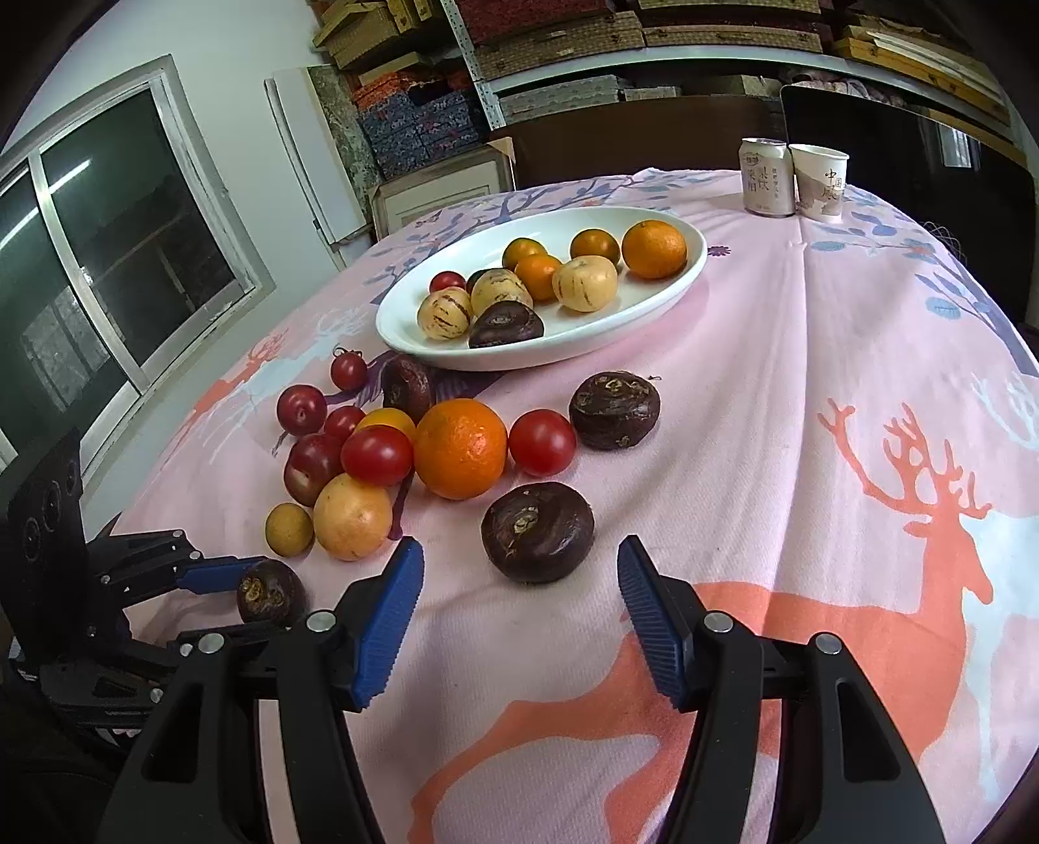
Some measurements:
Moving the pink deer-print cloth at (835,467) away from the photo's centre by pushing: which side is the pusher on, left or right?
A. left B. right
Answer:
A. left
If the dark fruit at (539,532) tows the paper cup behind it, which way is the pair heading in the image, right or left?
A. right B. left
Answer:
B. left
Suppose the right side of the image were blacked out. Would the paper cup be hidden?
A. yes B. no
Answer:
A. yes
